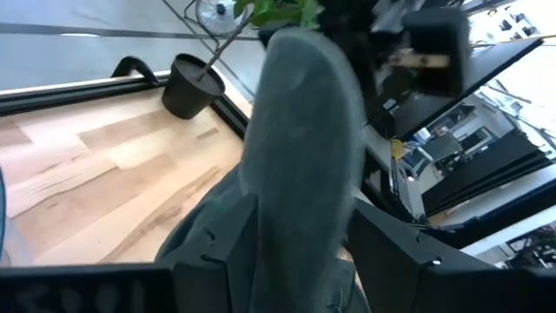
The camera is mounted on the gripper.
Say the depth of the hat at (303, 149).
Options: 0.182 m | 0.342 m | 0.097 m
0.097 m
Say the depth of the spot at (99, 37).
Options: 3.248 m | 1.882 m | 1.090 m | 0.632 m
1.882 m
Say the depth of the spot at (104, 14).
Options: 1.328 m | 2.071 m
2.071 m
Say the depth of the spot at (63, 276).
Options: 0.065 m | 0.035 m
0.035 m
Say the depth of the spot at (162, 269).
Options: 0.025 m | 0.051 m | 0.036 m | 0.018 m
0.036 m
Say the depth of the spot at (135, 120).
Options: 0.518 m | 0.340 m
0.518 m
